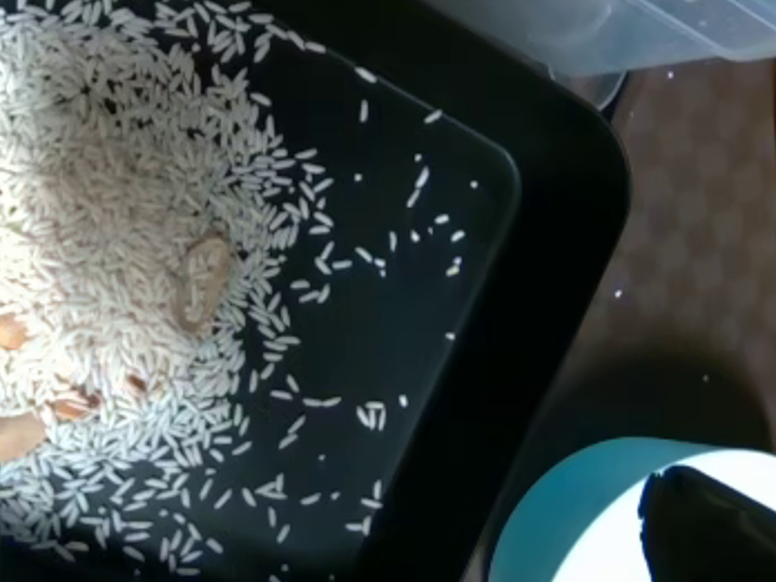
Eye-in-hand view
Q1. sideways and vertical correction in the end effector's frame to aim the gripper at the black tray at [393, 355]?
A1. 26 mm right / 56 mm down

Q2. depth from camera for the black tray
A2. Approx. 227 mm

